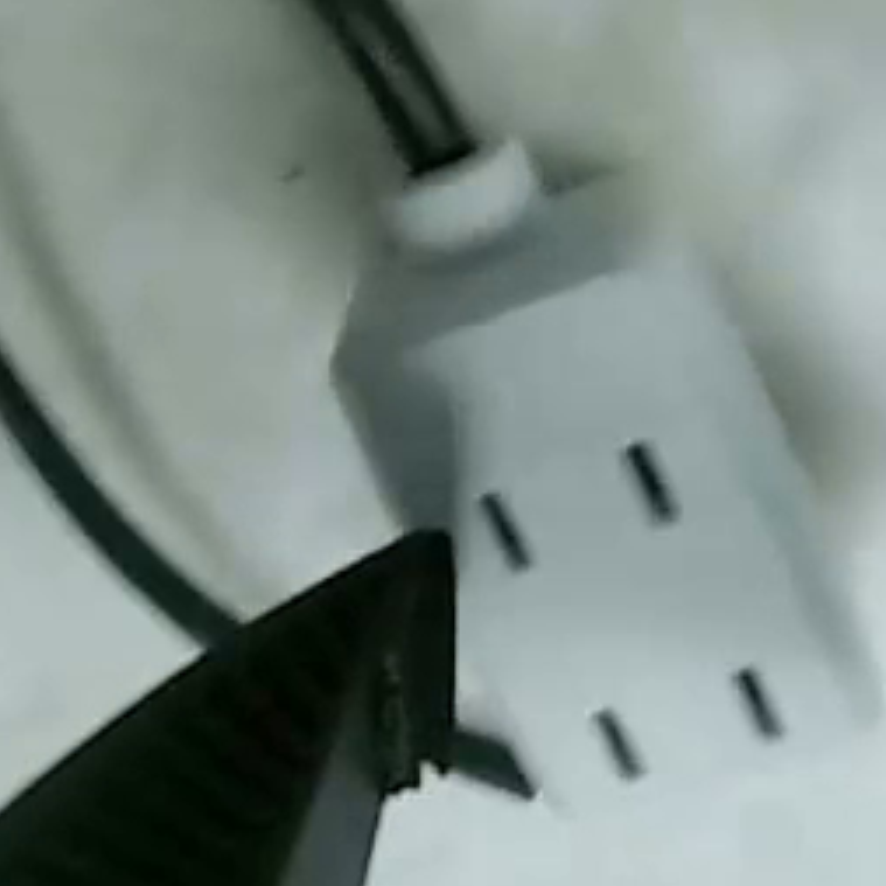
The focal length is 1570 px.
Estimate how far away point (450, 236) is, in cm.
12.1
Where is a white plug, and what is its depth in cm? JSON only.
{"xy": [551, 383], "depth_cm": 11.7}
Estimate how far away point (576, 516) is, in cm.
12.2
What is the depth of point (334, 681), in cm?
11.3
